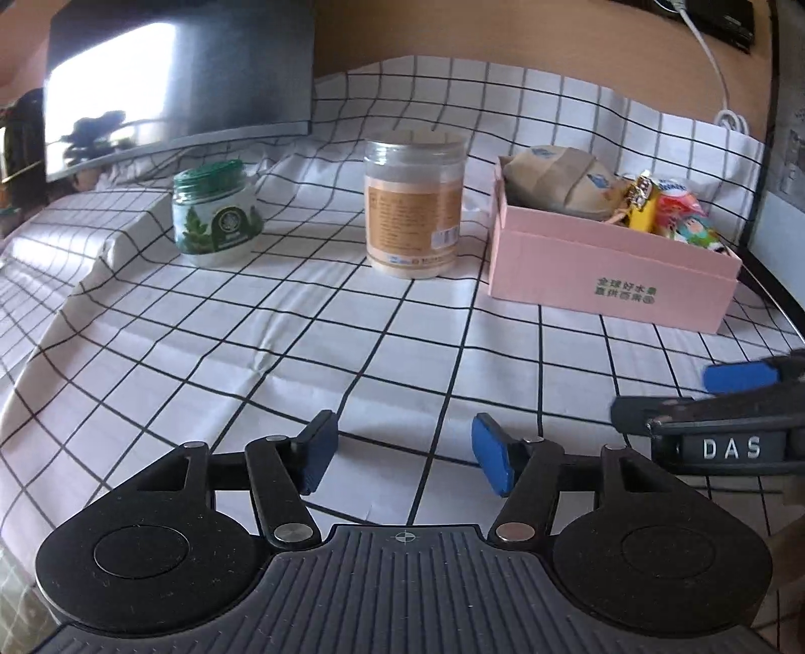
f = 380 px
**Question:** Would a robot that believes the orange label seen at 415,212 is further left than the dark monitor seen at 176,81 in this view be mistaken?
**Answer:** yes

**Question:** If the black grid seen at 262,322 and the dark monitor seen at 176,81 swapped places, would the black grid seen at 262,322 end up closer to the camera than it is now?
**Answer:** no

**Question:** If the tan packet seen at 554,176 and the dark monitor seen at 176,81 were packed into a tray keeping their left-to-right order from the photo, which end would the dark monitor seen at 176,81 go in, left or right?
**Answer:** left

**Question:** If y coordinates were measured upward from the bottom edge of the photo, which of the dark monitor seen at 176,81 or the green-lidded jar seen at 217,217 would have the smaller y?
**Answer:** the green-lidded jar

**Question:** If you covered the half of the photo that doesn't show the black grid seen at 262,322, which half would stay visible, left or right?
**Answer:** left

**Question:** Drawing a vertical line through the tan packet seen at 554,176, how many of the black grid seen at 262,322 and the tan packet seen at 554,176 lie strictly to its left in the picture: none or one?
**Answer:** one

